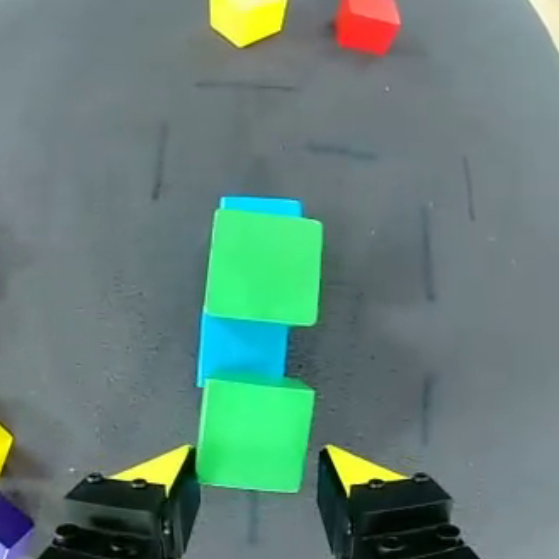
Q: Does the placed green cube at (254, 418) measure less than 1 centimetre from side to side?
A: nope
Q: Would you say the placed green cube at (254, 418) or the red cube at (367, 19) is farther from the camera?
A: red cube
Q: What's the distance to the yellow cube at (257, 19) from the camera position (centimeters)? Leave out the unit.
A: 13.9
